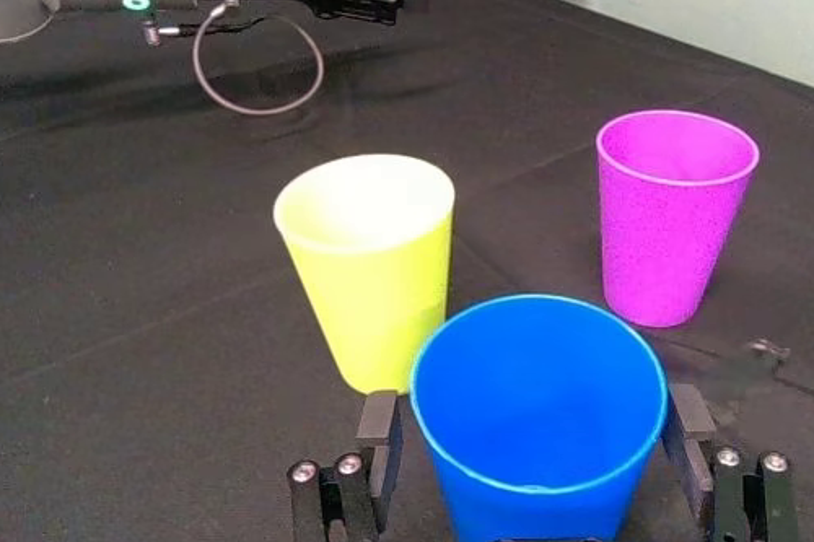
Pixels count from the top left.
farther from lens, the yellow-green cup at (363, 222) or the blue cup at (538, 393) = yellow-green cup
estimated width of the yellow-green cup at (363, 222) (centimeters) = 5
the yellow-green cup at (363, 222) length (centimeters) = 9
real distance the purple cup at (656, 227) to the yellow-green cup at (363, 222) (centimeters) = 12
